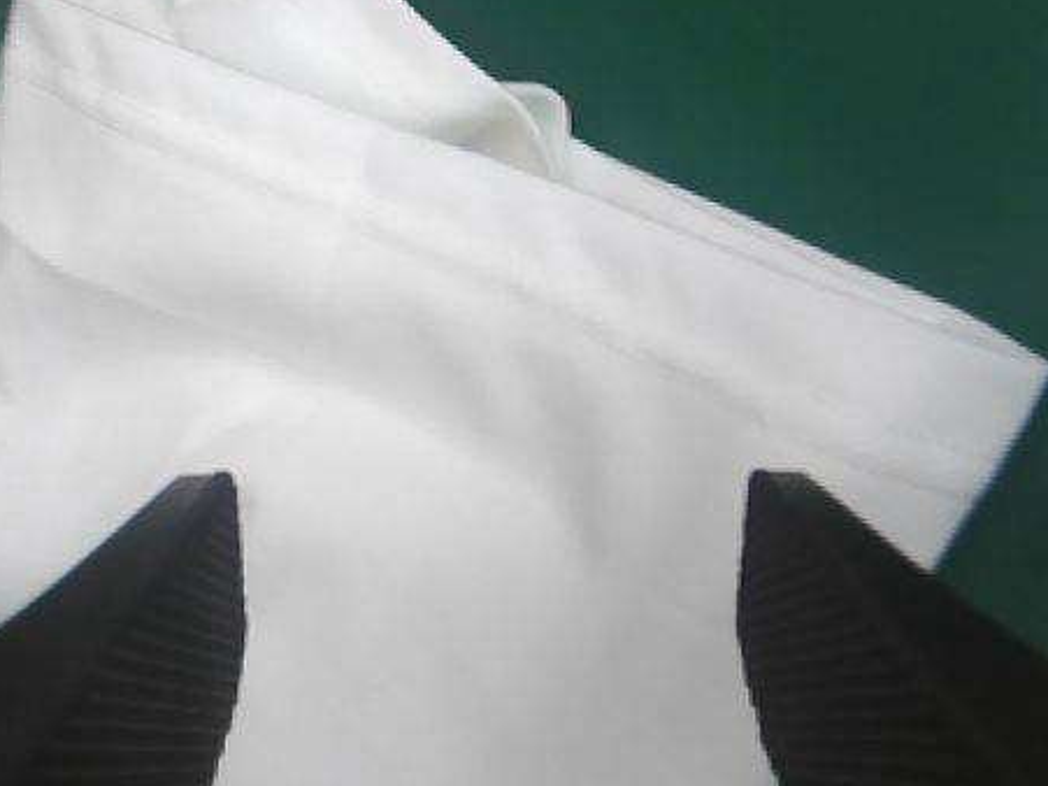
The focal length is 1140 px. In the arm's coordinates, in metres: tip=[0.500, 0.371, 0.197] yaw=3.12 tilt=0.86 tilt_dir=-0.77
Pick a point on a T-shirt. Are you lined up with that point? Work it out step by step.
T-shirt: pixel (426, 331)
Going straight down, the gripper lands at: (852, 528)
Error right in the picture ≈ -0.091 m
Error up in the picture ≈ 0.038 m
Picture right, in the arm's axes = (cos(yaw), sin(yaw)) = (cos(3.12), sin(3.12)) = (-1.000, 0.022)
Picture up, in the arm's axes = (-sin(yaw), cos(yaw)) = (-0.022, -1.000)
Move = error right × picture right + error up × picture up = -0.091 × (-1.000, 0.022) + 0.038 × (-0.022, -1.000) = (0.090, -0.040) m
Target = tip + move = (0.500, 0.371) + (0.090, -0.040) = (0.590, 0.331) m
Length of the move = √(0.090² + (-0.040)²) = 0.098 m
Lined up (within 0.02 m)? 0.098 ≥ 0.02, so no
